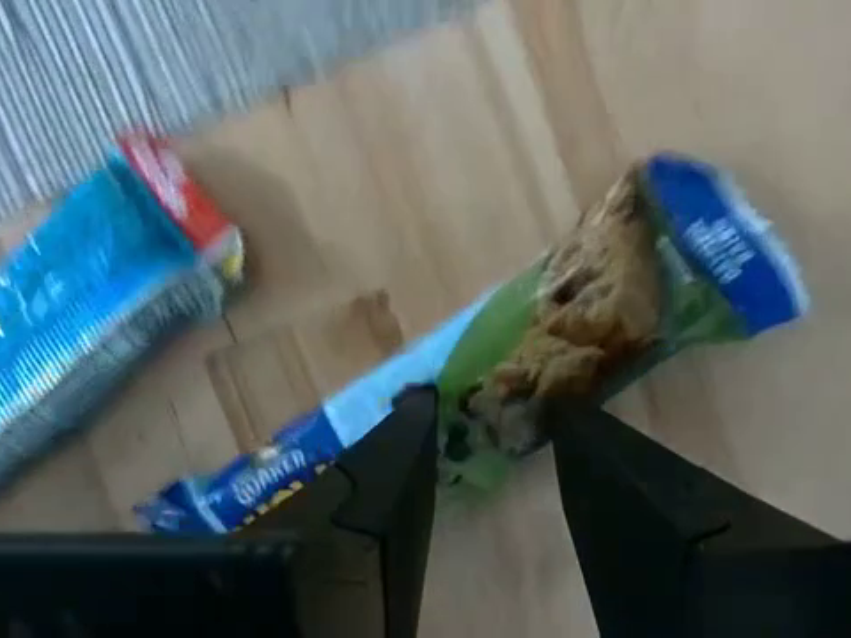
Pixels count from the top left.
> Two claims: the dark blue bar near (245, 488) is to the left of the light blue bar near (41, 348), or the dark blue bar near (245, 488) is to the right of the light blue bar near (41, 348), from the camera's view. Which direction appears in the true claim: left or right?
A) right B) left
A
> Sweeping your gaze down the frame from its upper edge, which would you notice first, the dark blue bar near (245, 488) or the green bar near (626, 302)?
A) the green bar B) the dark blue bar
A
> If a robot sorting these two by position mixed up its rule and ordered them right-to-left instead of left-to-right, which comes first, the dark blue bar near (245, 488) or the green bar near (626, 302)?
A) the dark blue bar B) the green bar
B
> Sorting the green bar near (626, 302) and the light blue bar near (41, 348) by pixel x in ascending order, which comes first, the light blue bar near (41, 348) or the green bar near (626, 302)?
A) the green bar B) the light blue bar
B
